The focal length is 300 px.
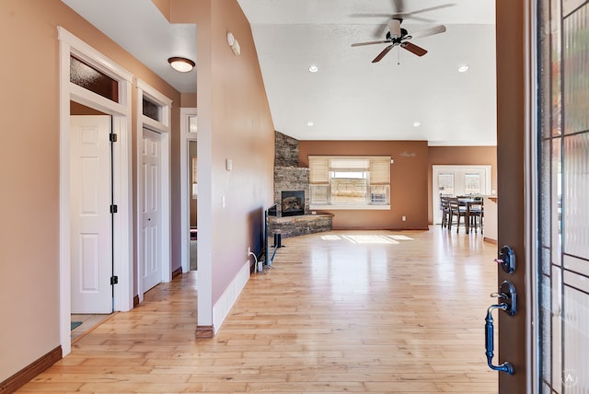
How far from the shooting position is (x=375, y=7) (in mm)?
3893

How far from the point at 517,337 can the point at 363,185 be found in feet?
27.4

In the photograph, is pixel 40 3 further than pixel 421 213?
No

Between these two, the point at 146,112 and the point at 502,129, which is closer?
the point at 502,129

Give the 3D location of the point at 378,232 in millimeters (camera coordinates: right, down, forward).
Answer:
(2387, 1004, 8453)

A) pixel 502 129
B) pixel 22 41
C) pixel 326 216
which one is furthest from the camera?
pixel 326 216

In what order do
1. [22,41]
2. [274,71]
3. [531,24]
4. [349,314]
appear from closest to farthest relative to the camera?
1. [531,24]
2. [22,41]
3. [349,314]
4. [274,71]

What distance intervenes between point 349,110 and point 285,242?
3.48m

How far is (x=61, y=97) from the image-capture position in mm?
2178

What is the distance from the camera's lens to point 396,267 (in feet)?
15.2

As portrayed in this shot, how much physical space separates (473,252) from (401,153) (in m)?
4.12

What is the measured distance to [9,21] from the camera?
1.78 meters

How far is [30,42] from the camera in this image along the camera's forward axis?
193 centimetres

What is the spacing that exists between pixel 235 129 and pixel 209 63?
3.19 feet

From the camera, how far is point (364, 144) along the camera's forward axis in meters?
9.02

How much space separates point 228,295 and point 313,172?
637 cm

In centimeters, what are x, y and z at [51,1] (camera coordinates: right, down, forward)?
(-171, -137, 209)

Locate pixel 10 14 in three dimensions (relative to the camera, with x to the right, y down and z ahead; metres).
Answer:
(-1.70, -1.09, 1.78)

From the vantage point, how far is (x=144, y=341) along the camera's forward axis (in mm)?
2455

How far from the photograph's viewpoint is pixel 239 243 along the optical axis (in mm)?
3613

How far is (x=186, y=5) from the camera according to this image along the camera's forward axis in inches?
97.0

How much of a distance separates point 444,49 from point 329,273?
4170mm

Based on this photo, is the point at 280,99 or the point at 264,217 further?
the point at 280,99
